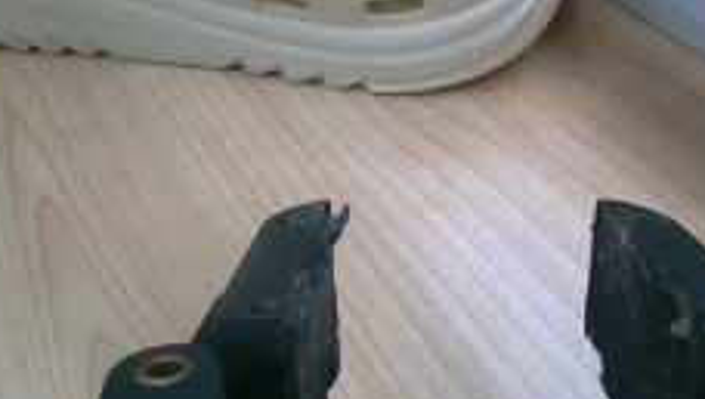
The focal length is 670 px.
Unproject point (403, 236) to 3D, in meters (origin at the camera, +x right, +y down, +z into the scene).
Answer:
(0.015, 0.011, 0.188)

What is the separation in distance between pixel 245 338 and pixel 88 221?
0.531ft

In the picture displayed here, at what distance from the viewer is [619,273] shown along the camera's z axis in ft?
0.29

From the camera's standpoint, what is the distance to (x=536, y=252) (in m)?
0.18

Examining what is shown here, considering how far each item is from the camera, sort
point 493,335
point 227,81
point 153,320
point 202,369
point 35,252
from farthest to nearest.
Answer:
1. point 227,81
2. point 35,252
3. point 153,320
4. point 493,335
5. point 202,369

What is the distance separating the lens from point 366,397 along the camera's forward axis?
0.543 ft

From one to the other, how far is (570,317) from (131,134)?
15.6cm

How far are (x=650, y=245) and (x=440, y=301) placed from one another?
9.4cm

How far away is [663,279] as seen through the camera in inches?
3.04

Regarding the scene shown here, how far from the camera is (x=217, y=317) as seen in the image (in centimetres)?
7.5

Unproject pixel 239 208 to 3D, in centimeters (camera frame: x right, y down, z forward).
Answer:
(-3.4, 0.3, 20.7)

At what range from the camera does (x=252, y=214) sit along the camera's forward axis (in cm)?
20.5

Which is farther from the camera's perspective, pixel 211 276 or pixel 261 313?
pixel 211 276

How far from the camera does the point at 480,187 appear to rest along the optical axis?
0.19 m

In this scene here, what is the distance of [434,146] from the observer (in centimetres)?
20.3

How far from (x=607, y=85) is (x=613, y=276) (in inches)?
4.96

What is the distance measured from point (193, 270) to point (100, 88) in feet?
0.30

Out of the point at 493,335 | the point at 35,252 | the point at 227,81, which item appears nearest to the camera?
the point at 493,335

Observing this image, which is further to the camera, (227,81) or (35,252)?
(227,81)

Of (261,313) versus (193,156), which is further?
(193,156)

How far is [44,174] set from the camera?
0.23 meters

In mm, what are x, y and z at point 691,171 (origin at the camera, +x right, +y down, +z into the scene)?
(94, -8, 179)
